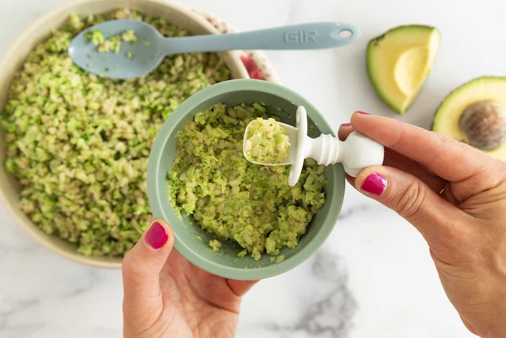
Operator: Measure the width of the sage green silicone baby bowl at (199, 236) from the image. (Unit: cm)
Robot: I'd put it at 11.0 centimetres.
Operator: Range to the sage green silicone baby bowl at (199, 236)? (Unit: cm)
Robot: 41.9 centimetres.
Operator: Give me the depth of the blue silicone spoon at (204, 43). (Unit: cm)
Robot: 48.0 centimetres or so.
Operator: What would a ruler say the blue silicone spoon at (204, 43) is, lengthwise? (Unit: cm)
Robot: Looks like 20.5 centimetres.
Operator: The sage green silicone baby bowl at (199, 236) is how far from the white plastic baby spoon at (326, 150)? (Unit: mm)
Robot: About 98 millimetres apart.
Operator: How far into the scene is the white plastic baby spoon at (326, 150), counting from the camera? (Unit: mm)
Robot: Around 375 millimetres.
